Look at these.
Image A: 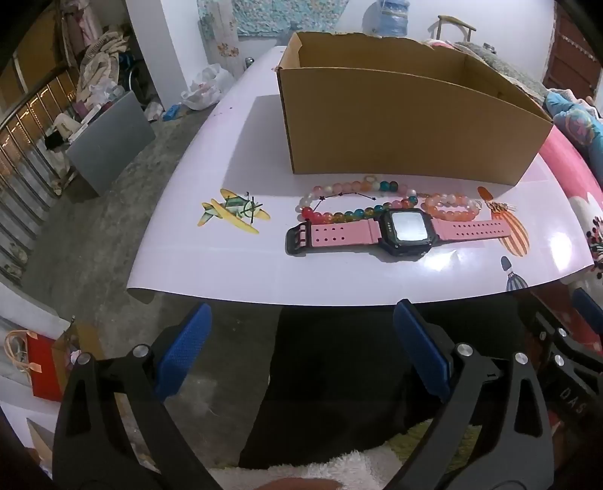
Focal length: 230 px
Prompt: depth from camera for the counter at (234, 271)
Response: Approximately 7.1 in

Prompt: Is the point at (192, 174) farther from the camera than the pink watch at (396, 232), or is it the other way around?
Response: The point at (192, 174)

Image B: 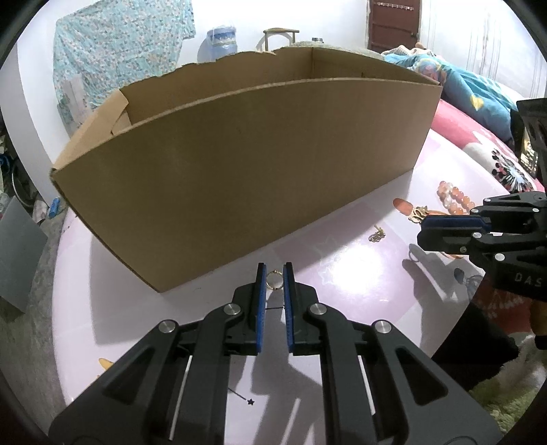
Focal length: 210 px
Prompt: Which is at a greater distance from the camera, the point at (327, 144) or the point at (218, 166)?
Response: The point at (327, 144)

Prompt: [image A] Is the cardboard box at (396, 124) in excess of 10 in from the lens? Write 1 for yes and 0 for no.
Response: 0

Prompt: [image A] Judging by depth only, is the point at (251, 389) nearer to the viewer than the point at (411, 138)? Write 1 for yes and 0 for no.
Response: 0

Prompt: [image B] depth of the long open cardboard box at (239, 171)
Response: Approximately 3.6 in

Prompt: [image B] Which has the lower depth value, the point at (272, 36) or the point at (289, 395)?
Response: The point at (289, 395)

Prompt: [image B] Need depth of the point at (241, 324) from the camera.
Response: Approximately 2.9 in

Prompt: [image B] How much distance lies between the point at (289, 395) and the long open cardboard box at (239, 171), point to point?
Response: Approximately 4.8 in

